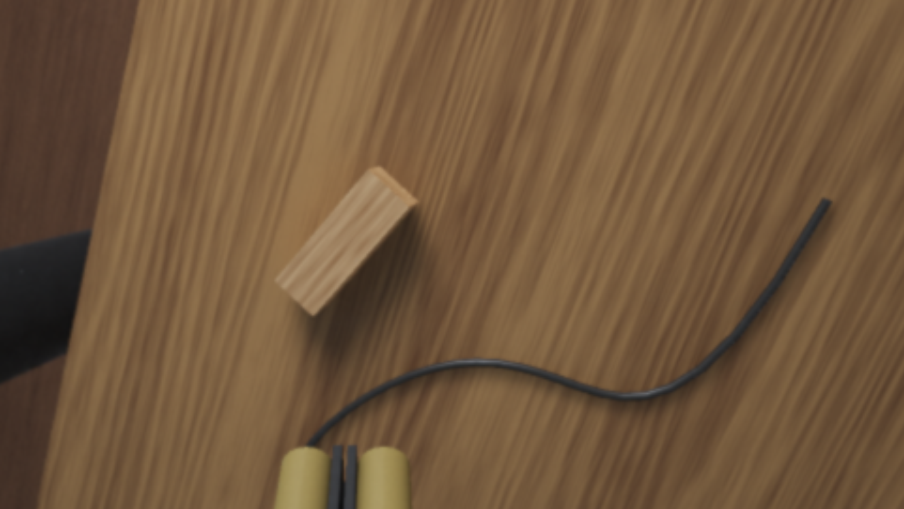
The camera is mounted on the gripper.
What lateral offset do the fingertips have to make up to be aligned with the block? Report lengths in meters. left 0.010 meters
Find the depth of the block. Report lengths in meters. 0.363 meters
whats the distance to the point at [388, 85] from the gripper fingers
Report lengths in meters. 0.259 meters
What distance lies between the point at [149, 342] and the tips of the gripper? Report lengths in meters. 0.304 meters
